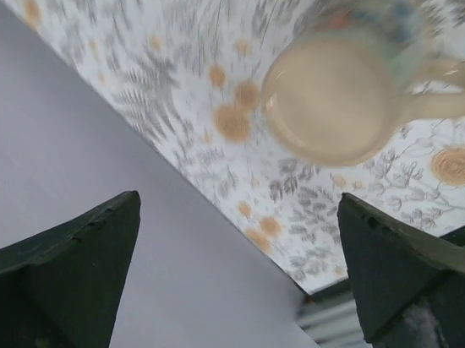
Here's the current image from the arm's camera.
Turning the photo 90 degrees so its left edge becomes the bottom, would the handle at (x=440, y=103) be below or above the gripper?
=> above
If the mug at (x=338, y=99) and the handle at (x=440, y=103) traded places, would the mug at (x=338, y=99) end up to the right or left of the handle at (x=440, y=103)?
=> right
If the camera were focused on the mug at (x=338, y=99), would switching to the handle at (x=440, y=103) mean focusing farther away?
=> yes
